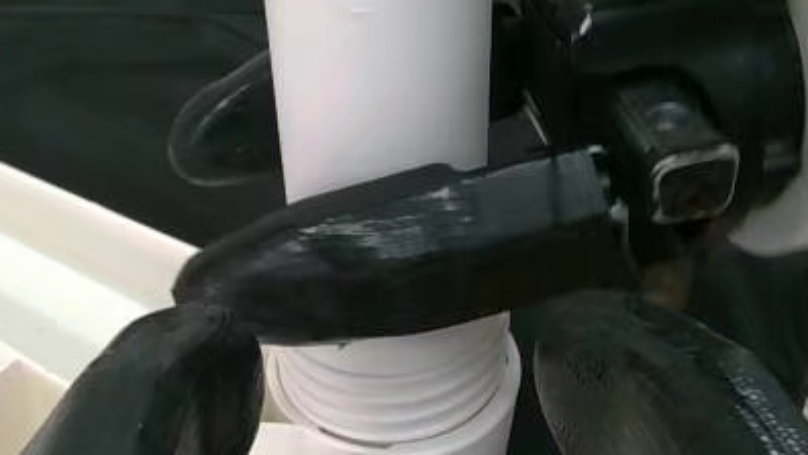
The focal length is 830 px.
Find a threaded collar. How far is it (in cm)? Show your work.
Location: (390, 386)
Opposite edges: (277, 404), (503, 372)
Size in pixels = √((503 − 277)² + (404 − 372)²) = 228 px
True size ≈ 4.9 cm
Depth = focal length × true size / size in pixels = 830 × 4.9 / 228 = 17.8 cm
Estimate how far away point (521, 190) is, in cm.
11.9
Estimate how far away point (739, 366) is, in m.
0.072
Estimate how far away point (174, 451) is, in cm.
6.9
